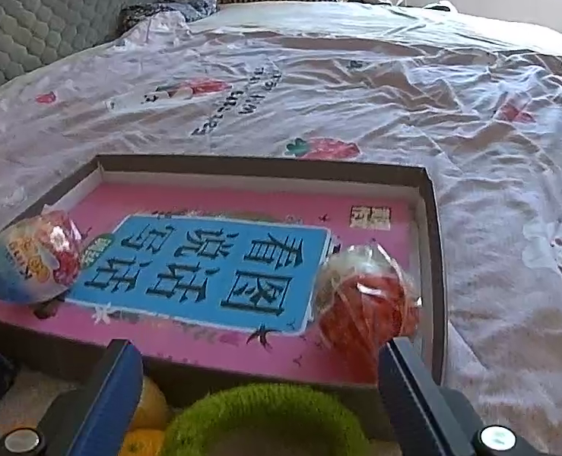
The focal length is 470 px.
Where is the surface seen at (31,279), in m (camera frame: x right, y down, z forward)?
(-0.154, 0.032, 0.258)

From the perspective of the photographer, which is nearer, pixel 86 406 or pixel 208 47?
pixel 86 406

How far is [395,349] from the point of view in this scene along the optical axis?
0.365 feet

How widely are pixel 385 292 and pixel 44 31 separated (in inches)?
44.65

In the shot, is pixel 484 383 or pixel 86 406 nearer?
pixel 86 406

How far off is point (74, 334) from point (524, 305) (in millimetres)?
277

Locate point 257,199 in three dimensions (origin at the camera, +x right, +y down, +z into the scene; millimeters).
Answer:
(-20, -24, 387)

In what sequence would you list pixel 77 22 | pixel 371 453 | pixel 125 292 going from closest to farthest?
pixel 371 453 → pixel 125 292 → pixel 77 22

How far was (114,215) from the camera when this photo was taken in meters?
0.380

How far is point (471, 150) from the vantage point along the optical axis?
46.8 centimetres

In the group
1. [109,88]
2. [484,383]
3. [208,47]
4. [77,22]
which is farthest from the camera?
[77,22]

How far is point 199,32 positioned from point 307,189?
77.4 centimetres

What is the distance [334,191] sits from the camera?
0.385 m

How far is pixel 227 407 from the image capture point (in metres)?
0.168

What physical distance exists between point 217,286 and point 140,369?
6.97 inches

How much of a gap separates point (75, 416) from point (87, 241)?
29.1cm

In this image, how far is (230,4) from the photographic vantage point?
1667 mm

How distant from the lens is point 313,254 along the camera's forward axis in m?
0.318

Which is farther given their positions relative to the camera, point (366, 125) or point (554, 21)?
point (554, 21)

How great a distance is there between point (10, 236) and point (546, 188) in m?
0.449

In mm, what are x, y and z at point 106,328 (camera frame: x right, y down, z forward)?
(-104, 60, 260)

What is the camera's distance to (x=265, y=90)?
628 millimetres

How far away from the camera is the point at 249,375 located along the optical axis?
0.629ft
